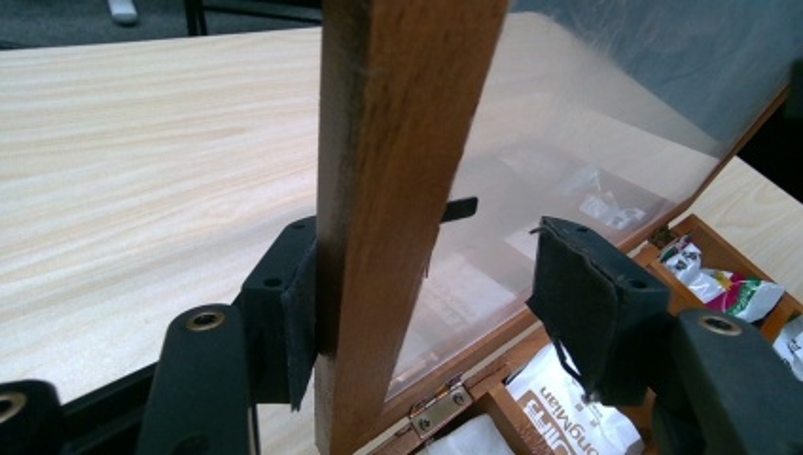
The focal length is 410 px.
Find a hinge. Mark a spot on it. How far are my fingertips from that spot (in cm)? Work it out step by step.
Where the fingertips would meet: pixel (436, 255), depth ~ 11.4 cm
Hinge: pixel (436, 410), depth ~ 14.5 cm
Forward = object depth - fingertip depth = 14.5 - 11.4 = 3.1 cm
Right of the fingertips ~ 0.3 cm
Down from the fingertips ~ 5.7 cm
Straight-line distance = sqrt(forward**2 + right**2 + down**2) = sqrt(3.1**2 + 0.3**2 + 5.7**2) = 6.5 cm
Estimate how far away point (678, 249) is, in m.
0.240
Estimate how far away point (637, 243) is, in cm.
22.3
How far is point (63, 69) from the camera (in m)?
0.267
